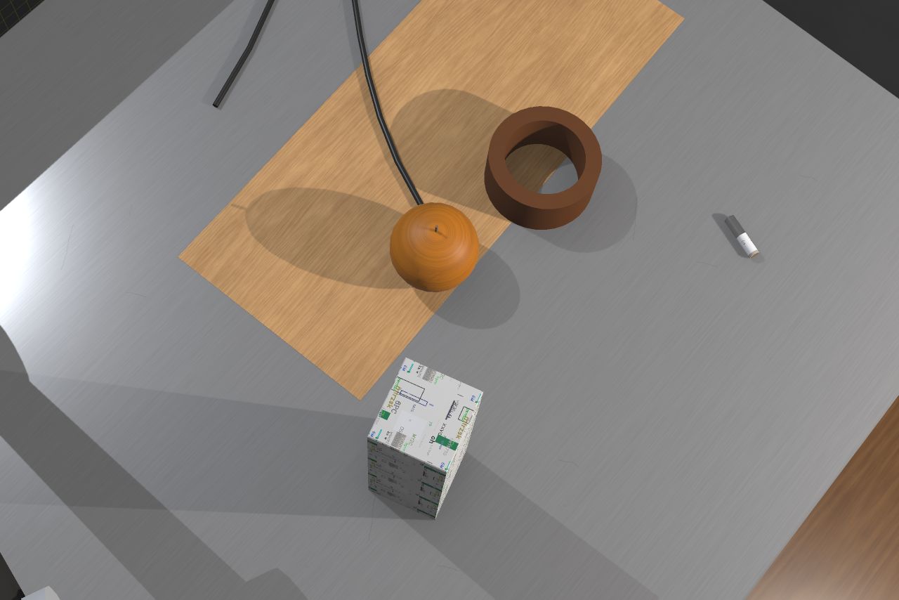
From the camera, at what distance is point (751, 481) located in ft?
3.711

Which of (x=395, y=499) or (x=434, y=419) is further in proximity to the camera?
(x=395, y=499)

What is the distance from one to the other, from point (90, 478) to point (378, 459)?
28.3cm

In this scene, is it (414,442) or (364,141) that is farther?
(364,141)

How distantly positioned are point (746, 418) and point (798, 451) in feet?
0.176

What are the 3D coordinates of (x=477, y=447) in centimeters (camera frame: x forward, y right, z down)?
(112.8, 2.5, 13.2)

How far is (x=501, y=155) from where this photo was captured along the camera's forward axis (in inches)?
46.25

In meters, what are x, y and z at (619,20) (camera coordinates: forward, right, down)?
(1.289, 0.173, -0.285)

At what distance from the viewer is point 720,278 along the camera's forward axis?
1197 mm

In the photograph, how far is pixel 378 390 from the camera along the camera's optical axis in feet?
3.742

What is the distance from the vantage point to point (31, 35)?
1.245 m

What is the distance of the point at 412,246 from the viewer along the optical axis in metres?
1.116

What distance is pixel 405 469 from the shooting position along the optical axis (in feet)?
3.190

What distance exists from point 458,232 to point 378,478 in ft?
0.756

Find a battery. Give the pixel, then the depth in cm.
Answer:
(742, 236), 120.2 cm

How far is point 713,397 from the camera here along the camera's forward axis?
1.156 m

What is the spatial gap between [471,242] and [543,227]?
0.331 feet

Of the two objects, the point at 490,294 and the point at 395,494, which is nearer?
the point at 395,494
